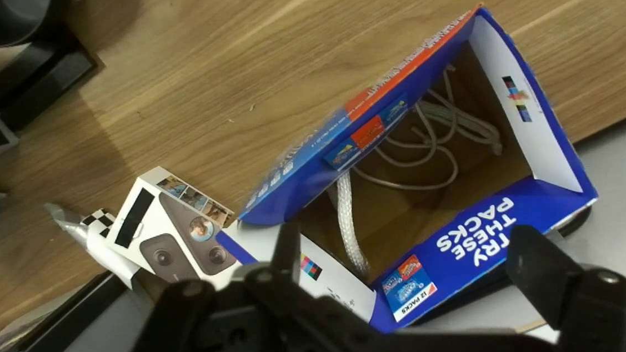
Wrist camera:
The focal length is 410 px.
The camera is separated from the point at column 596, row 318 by 8.8 cm.
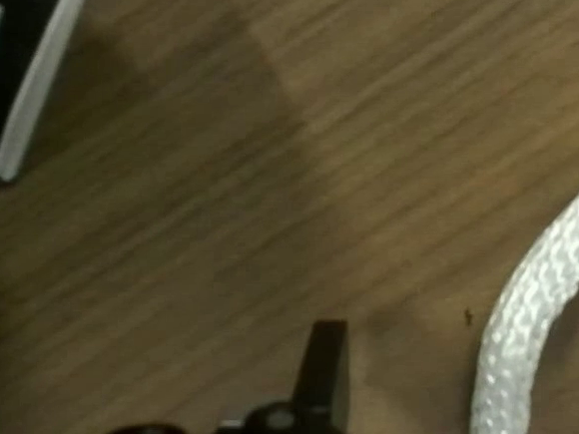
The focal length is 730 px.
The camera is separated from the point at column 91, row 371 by 18.4 cm.
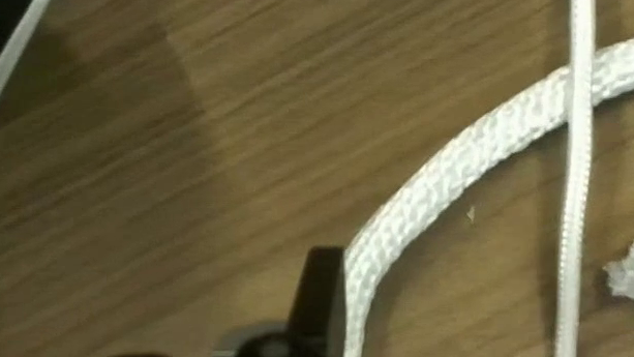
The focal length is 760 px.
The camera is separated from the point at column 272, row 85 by 22.3 cm.
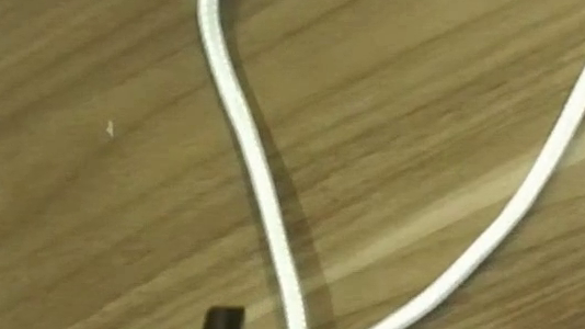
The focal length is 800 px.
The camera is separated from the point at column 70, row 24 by 25.1 cm.
